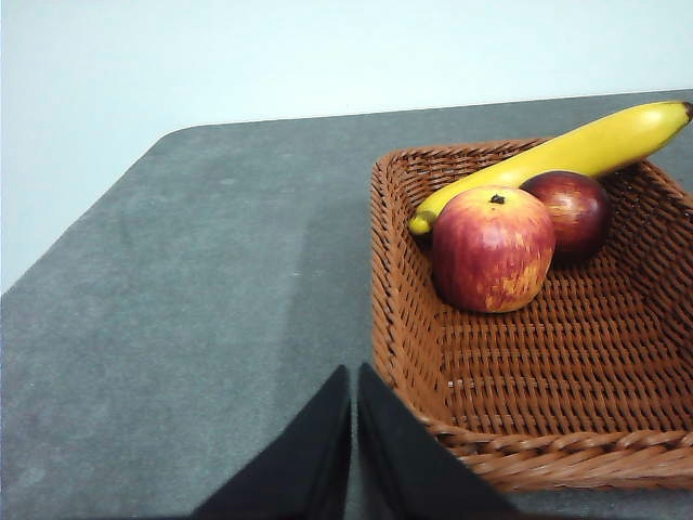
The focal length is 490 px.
how far between the spot at pixel (172, 192) and the spot at pixel (404, 230)
Use cm. Format: JSON
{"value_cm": 30.6}
From the camera, how far is the spot at pixel (110, 99)? Use cm. Format: JSON
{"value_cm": 68.5}
Of the spot at pixel (103, 237) and the spot at pixel (172, 192), which has the smaller depth? Format: JSON
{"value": "spot at pixel (103, 237)"}
How far away from the viewer does the spot at pixel (123, 440) sit? Use cm. Format: JSON
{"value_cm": 25.5}
Estimate how far from the lens the spot at pixel (103, 315) is. Use cm. Format: JSON
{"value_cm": 34.5}
